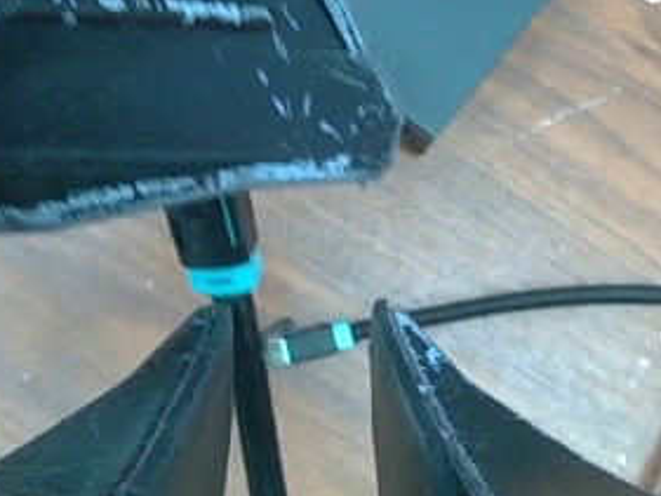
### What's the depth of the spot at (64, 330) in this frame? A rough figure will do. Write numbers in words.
twelve inches

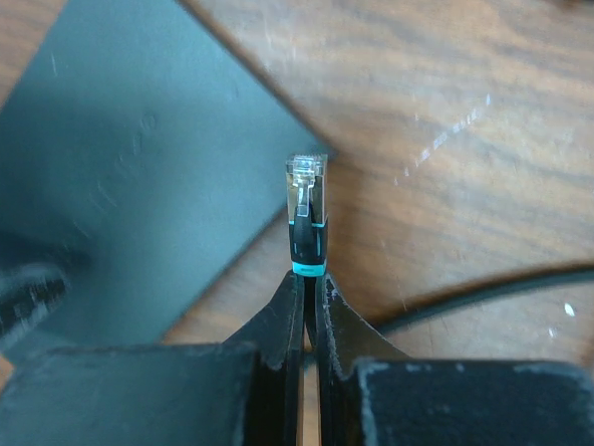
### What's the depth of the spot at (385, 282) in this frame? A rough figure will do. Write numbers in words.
six inches

